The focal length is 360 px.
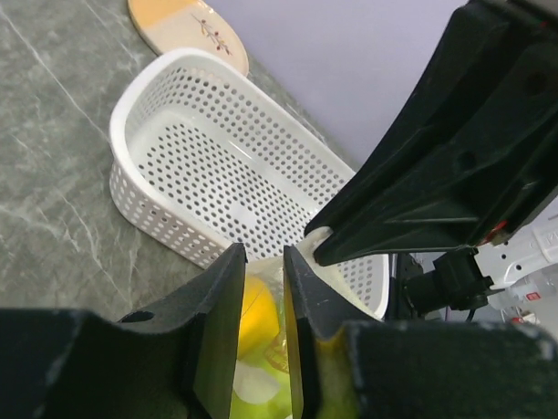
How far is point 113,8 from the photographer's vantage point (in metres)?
0.479

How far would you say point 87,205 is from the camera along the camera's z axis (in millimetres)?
330

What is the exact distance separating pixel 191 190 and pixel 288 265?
30.7 cm

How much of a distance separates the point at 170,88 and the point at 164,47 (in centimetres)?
12.4

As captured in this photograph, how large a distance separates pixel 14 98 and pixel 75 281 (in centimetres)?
18.7

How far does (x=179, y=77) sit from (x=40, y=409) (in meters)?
0.425

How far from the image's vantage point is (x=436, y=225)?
0.183 m

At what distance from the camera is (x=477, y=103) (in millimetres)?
147

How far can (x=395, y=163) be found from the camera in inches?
6.40

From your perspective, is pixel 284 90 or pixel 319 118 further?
pixel 319 118

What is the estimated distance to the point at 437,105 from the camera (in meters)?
0.148

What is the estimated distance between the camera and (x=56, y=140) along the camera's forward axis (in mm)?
340

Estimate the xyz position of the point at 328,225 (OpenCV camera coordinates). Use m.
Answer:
(0.025, 0.008, 0.178)

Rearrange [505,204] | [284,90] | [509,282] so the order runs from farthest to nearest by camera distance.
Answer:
[284,90] > [509,282] > [505,204]

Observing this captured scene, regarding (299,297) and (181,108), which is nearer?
(299,297)

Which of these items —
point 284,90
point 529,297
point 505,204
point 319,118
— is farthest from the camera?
point 529,297

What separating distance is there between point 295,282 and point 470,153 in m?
0.087

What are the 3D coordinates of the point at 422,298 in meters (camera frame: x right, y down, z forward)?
(0.236, 0.147, 0.584)

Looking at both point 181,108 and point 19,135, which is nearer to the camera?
point 19,135

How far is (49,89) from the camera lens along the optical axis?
36.0 cm

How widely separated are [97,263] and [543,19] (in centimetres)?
33.5

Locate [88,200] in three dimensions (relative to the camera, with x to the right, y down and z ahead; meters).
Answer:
(-0.179, -0.009, 0.333)

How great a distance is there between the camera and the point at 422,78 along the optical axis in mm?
155
